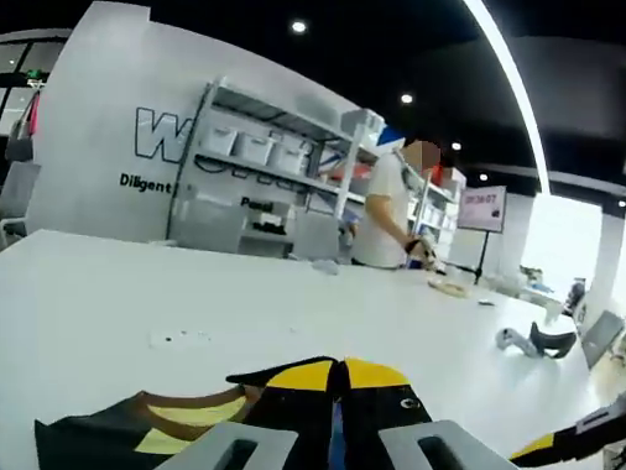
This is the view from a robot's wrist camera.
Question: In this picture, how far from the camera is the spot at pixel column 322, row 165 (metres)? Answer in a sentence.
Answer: The range from the camera to the spot at pixel column 322, row 165 is 3.22 metres.

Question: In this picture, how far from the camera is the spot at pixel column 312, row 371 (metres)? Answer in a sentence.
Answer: The range from the camera to the spot at pixel column 312, row 371 is 0.09 metres.

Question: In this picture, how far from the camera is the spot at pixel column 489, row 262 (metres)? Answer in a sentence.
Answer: The range from the camera to the spot at pixel column 489, row 262 is 4.38 metres.

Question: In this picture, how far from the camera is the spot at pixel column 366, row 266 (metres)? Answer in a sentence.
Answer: The range from the camera to the spot at pixel column 366, row 266 is 1.40 metres.

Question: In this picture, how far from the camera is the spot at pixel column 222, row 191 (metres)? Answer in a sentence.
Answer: The range from the camera to the spot at pixel column 222, row 191 is 2.54 metres.

